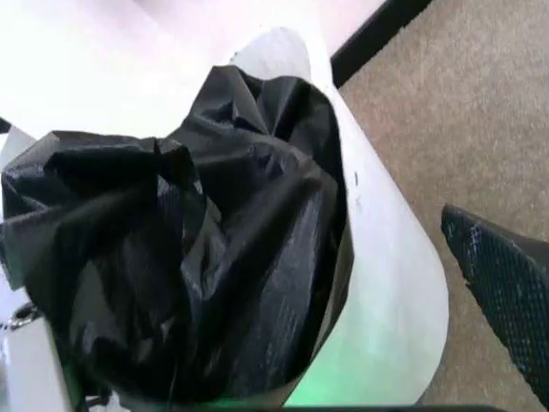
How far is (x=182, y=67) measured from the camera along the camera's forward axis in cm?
59.0

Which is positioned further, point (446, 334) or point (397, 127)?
point (397, 127)

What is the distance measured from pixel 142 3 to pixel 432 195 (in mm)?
517

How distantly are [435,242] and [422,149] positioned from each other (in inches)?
4.37

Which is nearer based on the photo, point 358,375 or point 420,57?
point 358,375

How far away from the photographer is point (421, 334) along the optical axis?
28.8cm

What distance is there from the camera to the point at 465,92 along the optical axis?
409 mm

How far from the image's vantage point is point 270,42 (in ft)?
0.92

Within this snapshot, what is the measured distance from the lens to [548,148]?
1.043ft

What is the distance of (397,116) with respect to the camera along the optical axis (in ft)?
1.58

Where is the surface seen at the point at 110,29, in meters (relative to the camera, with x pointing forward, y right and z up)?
(0.542, -0.301, 0.243)

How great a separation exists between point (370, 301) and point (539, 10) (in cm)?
37.3

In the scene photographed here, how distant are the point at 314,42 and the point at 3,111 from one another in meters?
0.78

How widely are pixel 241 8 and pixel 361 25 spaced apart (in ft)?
0.70

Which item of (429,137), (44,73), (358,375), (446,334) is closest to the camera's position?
(358,375)

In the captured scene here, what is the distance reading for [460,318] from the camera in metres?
0.32

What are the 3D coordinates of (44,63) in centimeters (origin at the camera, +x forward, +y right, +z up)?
(58.0, -45.5, 21.1)

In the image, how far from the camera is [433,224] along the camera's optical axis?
37.9 cm

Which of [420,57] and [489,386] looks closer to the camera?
[489,386]

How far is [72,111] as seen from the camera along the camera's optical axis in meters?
0.65

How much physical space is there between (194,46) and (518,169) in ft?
1.69

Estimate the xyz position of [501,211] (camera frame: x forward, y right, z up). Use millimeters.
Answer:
(331, 248, -5)

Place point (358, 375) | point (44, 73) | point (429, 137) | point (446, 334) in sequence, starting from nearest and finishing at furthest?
point (358, 375)
point (446, 334)
point (429, 137)
point (44, 73)
